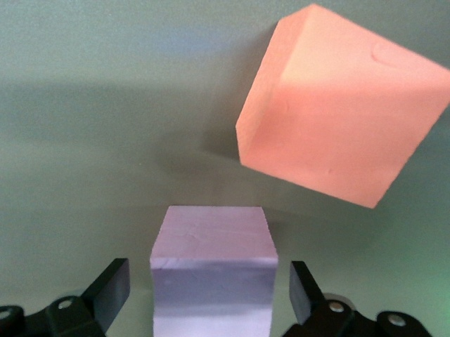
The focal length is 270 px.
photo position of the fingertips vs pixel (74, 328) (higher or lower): Higher
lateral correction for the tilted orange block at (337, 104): Right
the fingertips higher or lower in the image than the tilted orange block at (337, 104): Lower
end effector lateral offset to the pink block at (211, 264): Right 0.003 m
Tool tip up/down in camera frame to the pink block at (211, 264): Up
